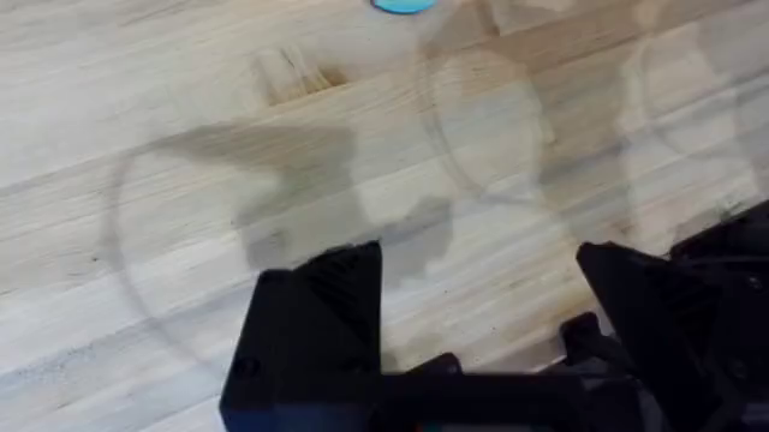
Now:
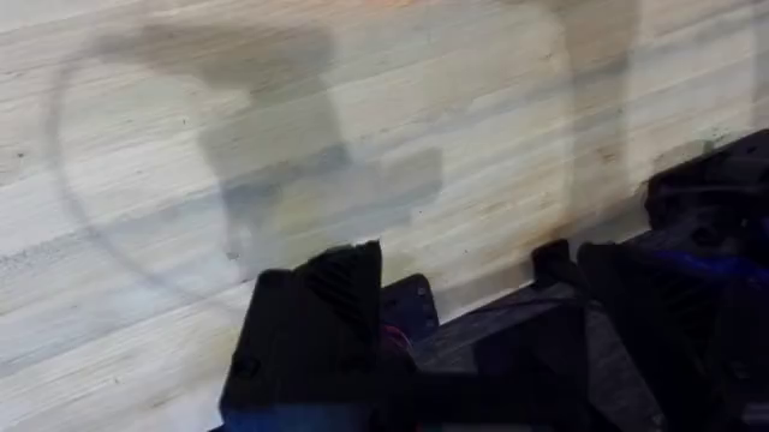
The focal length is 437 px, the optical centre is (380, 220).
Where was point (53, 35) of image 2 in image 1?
[128, 159]
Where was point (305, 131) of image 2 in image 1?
[336, 224]
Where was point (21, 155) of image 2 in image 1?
[95, 259]
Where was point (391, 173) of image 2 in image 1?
[415, 257]
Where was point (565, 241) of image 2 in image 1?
[592, 314]
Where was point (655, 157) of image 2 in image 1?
[673, 228]
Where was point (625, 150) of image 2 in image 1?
[641, 222]
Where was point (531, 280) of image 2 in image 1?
[562, 355]
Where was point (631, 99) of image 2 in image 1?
[639, 174]
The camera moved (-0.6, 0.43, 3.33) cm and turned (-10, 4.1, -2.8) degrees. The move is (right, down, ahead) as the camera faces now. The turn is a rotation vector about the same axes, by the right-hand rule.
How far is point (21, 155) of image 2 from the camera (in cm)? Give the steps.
Match in image 1: (95, 259)
Lens distortion: small
Corrected for the turn = (95, 259) rotated by (10, -4.1, 2.8) degrees = (48, 167)
Parallax in x = 48 − 21 = 27 px
Pixels from centre = 48 − 380 = -332 px
Depth = (focal length × move right − pixels from centre × move ahead) ÷ parallax = (437 × (-0.6) − (-332) × 3.33) ÷ 27 = (-262.2 − (-1105.56)) ÷ 27 = 843.36 ÷ 27 = 31.2 cm
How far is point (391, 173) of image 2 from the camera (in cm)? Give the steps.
Match in image 1: (415, 257)
Lens distortion: small
Corrected for the turn = (415, 257) rotated by (10, -4.1, 2.8) degrees = (384, 181)
Parallax in y = 181 − 173 = 8 px, too small to triangulate
Depth ≈ 40.6 cm
